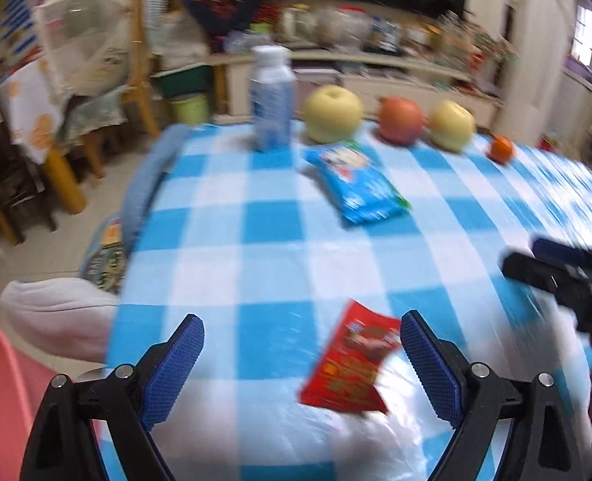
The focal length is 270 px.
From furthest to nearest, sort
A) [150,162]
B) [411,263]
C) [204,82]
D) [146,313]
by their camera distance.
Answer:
[204,82] > [150,162] > [411,263] > [146,313]

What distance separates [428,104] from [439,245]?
140.9 cm

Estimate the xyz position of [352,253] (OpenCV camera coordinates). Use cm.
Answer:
(4.7, 1.1, 21.6)

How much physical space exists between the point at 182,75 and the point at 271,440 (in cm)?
145.8

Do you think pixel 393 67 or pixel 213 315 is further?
pixel 393 67

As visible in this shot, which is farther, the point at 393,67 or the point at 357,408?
the point at 393,67

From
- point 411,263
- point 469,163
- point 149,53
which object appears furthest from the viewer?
point 149,53

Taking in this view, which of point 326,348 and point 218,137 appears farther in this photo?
point 218,137

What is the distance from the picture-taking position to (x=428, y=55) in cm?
114.0

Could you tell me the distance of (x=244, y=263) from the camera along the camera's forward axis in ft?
0.688

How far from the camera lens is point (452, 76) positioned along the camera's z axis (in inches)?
43.63

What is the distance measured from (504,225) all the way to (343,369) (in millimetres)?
263

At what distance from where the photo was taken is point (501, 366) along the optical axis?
14.0 cm

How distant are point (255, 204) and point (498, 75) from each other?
2074 mm

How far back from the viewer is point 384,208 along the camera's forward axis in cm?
24.0

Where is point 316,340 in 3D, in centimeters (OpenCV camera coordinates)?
(1.4, 6.7, 16.6)

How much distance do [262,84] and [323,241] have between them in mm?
190

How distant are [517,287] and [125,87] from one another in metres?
1.397

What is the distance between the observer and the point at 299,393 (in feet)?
0.462

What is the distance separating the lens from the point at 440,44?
3.338ft

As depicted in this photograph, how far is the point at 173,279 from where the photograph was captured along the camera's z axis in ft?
0.650

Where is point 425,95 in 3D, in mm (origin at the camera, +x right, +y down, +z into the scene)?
(714, -809, 1177)

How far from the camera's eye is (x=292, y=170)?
297mm
